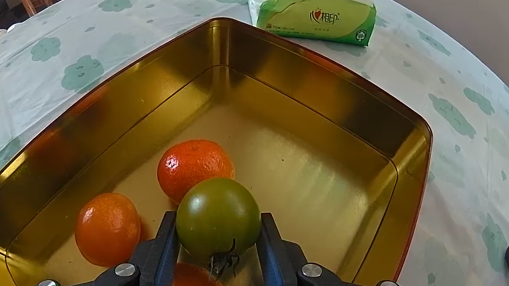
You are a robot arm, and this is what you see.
The green tomato at column 219, row 211 is approximately 34 millimetres in width.
